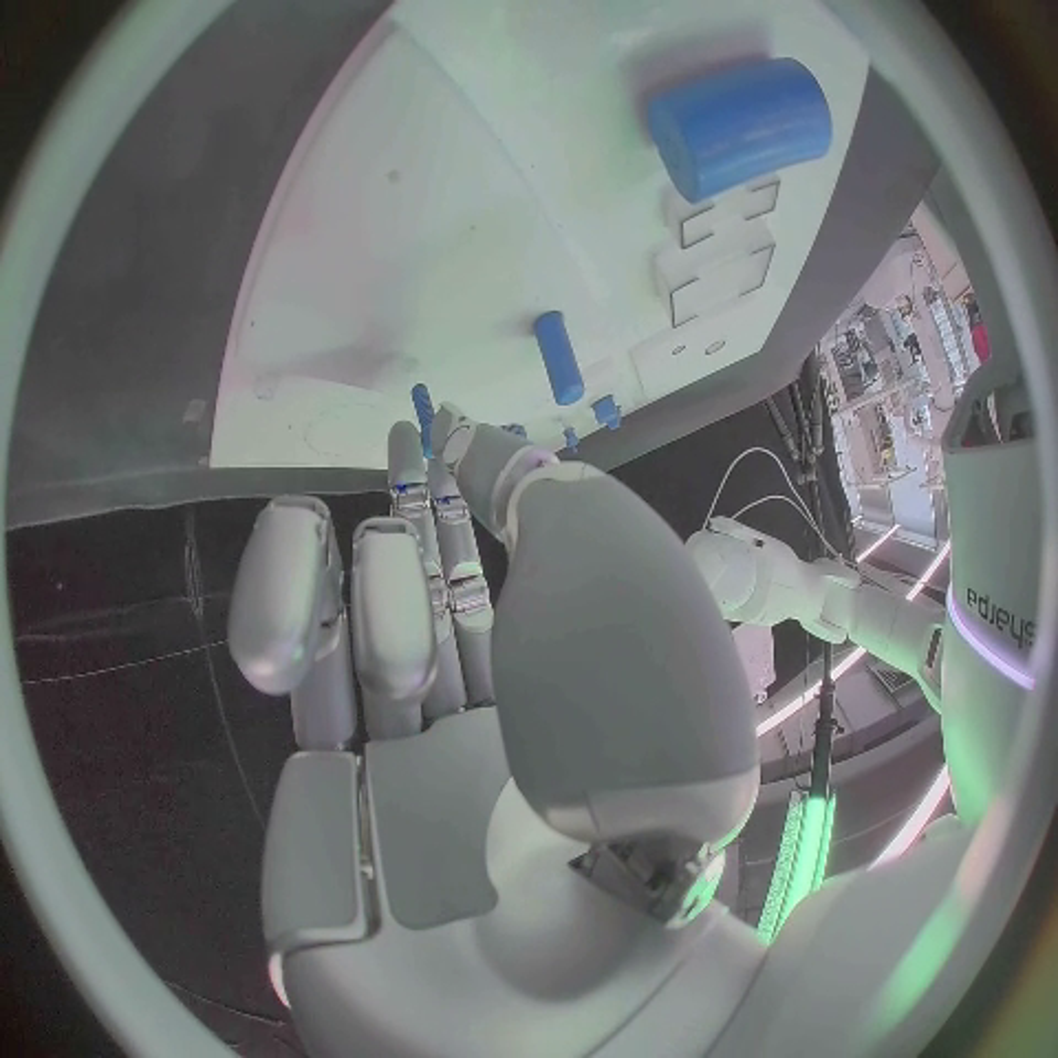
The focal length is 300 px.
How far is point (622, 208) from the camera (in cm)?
9.6
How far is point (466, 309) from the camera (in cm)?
13.3
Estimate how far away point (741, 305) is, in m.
0.17
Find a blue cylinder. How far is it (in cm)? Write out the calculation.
Location: (563, 373)
Edges: (545, 313), (572, 401)
Apparent size = √((572 − 545)² + (401 − 313)²) = 92 px
True size ≈ 4.2 cm
Depth = focal length × true size ÷ apparent size = 300 × 4.2 ÷ 92 = 13.7 cm
